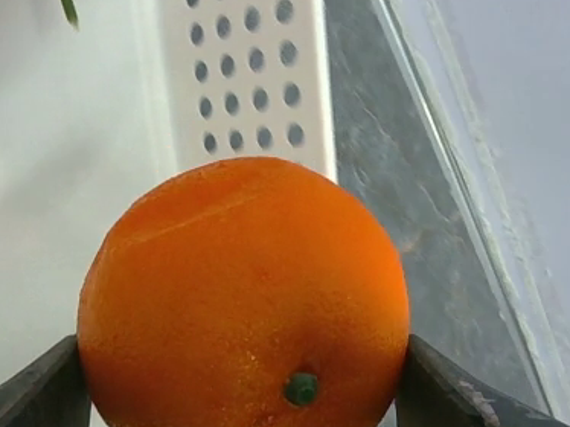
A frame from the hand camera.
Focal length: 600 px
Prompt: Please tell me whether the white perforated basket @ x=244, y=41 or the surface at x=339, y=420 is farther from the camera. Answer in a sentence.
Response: Of the white perforated basket @ x=244, y=41 and the surface at x=339, y=420, the one sitting further away is the white perforated basket @ x=244, y=41.

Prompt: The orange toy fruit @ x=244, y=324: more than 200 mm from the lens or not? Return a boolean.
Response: false

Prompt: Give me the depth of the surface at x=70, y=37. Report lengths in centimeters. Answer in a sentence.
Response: In this image, the depth of the surface at x=70, y=37 is roughly 22.8 cm.

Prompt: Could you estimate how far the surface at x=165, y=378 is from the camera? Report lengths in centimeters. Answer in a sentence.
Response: From the lens, the surface at x=165, y=378 is about 10.6 cm away.

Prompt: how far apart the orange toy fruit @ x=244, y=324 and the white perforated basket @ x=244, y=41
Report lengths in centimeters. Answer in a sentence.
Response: As the crow flies, the orange toy fruit @ x=244, y=324 to the white perforated basket @ x=244, y=41 is 15.3 cm.

